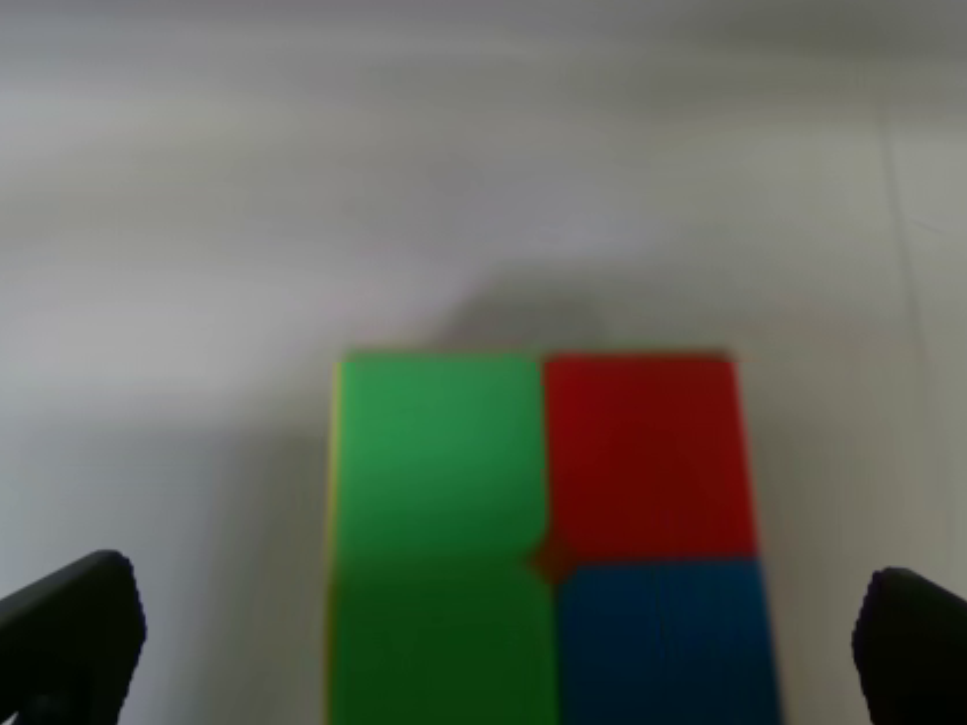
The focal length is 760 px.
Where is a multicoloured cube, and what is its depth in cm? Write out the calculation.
Position in the image: (552, 622)
Opposite edges: (331, 551), (755, 551)
Apparent span = 755 − 331 = 424 px
Real span ≈ 5.0 cm
Distance from the camera = focal length × real span ÷ apparent span = 760 × 5.0 ÷ 424 = 9.0 cm
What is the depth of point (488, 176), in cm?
16.2
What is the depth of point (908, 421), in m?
0.155
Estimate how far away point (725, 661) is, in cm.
8.6
